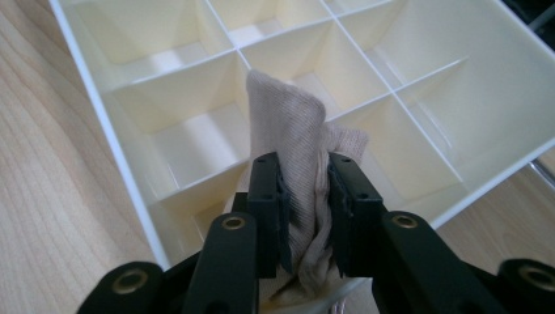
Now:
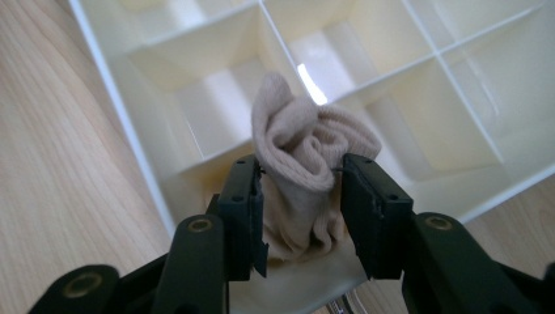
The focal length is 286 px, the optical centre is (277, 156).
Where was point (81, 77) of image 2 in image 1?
[58, 121]
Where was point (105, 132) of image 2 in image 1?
[78, 174]
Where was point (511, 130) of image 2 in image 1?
[464, 160]
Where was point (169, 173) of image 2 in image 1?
[150, 198]
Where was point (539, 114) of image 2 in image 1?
[484, 144]
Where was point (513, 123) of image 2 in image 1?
[465, 155]
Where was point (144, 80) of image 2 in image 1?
[126, 118]
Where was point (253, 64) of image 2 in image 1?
[230, 108]
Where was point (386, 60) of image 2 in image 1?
[350, 103]
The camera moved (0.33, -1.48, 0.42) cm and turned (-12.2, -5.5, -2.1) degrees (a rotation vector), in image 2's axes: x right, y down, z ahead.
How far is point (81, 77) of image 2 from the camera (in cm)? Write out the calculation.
Match in image 1: (58, 121)
Lens distortion: small
Corrected for the turn = (58, 121) rotated by (12.2, 5.5, 2.1) degrees = (91, 54)
Parallax in y = 54 − 77 = -23 px
Pixels from centre = 54 − 156 = -102 px
Depth = (focal length × move down − pixels from centre × move ahead) ÷ parallax = (286 × (-1.48) − (-102) × 0.42) ÷ (-23) = (-423.28 − (-42.84)) ÷ (-23) = -380.44 ÷ (-23) = 16.5 cm
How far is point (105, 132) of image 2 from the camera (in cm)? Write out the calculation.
Match in image 1: (78, 174)
Lens distortion: small
Corrected for the turn = (78, 174) rotated by (12.2, 5.5, 2.1) degrees = (115, 107)
Parallax in y = 107 − 132 = -25 px
Pixels from centre = 107 − 156 = -49 px
Depth = (focal length × move down − pixels from centre × move ahead) ÷ parallax = (286 × (-1.48) − (-49) × 0.42) ÷ (-25) = (-423.28 − (-20.58)) ÷ (-25) = -402.7 ÷ (-25) = 16.1 cm
